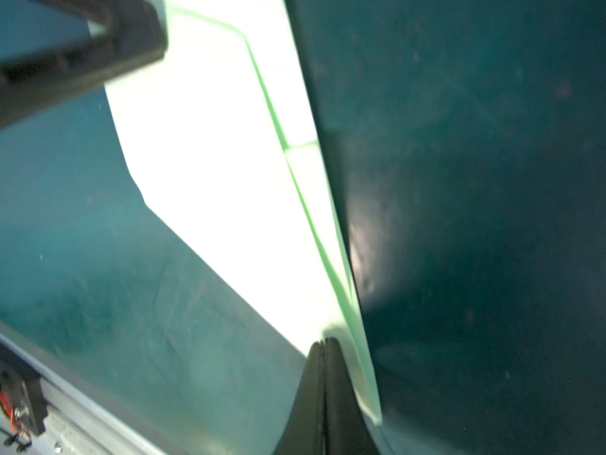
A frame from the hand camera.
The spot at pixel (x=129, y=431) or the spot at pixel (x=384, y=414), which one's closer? spot at pixel (x=384, y=414)
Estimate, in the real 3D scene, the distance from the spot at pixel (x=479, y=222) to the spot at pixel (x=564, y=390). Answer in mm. 48
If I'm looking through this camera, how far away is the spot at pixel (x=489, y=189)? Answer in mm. 62
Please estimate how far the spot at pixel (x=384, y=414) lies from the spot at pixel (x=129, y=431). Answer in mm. 201
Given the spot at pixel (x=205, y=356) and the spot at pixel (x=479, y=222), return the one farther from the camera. spot at pixel (x=205, y=356)
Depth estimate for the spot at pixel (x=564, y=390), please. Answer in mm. 66
